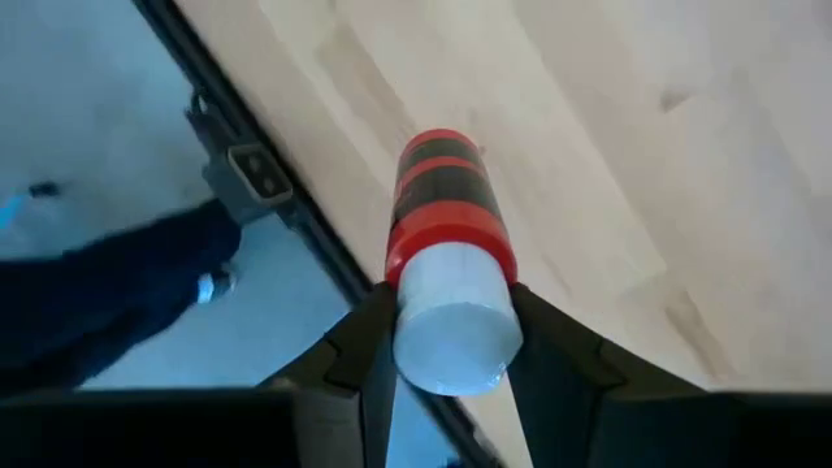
The maximum extent of the white cap is roughly 33 mm.
The physical width of the white cap comes out to 24 mm.
The range from the camera to the white cap is 86 mm.
